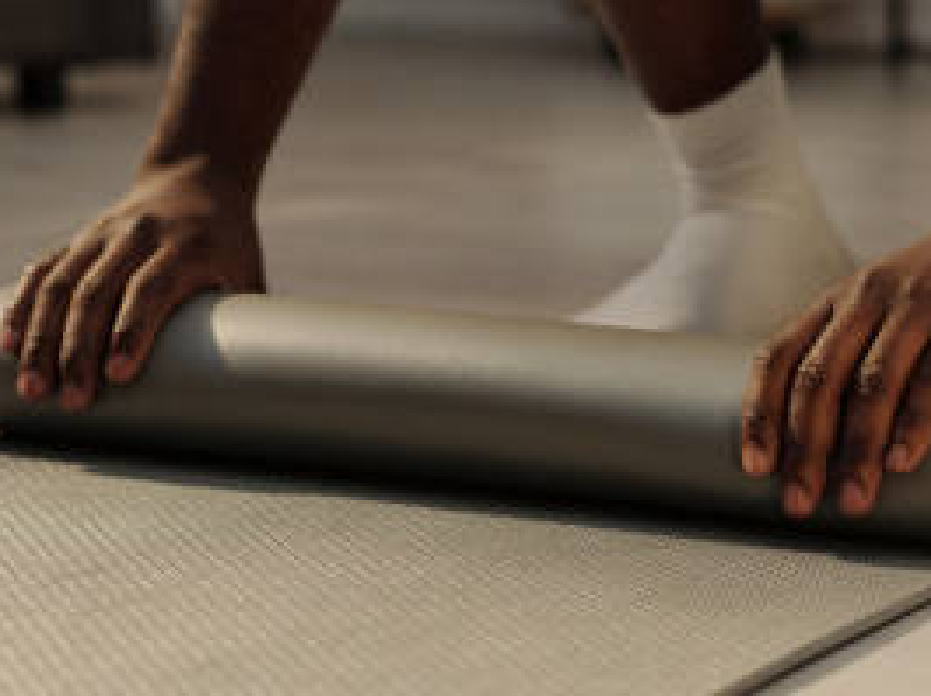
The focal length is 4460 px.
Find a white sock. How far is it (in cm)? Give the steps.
Pixel: (733, 222)
Edges: (701, 330), (775, 57)
Size in pixels = √((775 - 701)² + (330 - 57)²) = 283 px
Actual size ≈ 16.3 cm
Distance = focal length · actual size / size in pixels = 4460 · 16.3 / 283 = 256.9 cm
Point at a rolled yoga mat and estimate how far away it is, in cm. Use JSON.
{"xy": [523, 417], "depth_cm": 216.9}
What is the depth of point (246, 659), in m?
1.97
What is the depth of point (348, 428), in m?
2.22
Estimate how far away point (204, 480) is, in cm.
227.8
